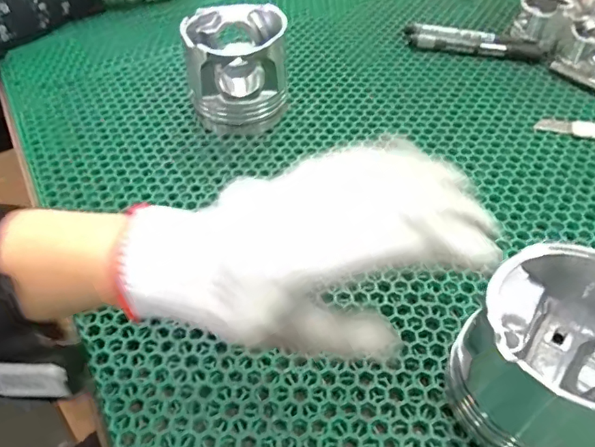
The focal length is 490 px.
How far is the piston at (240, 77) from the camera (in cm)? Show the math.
Edge pixels: (233, 3), (233, 133)
Actual size: about 12.6 cm
Size in the image = 133 - 3 = 130 px
Depth = focal length * actual size / size in the image = 490 * 12.6 / 130 = 47.5 cm
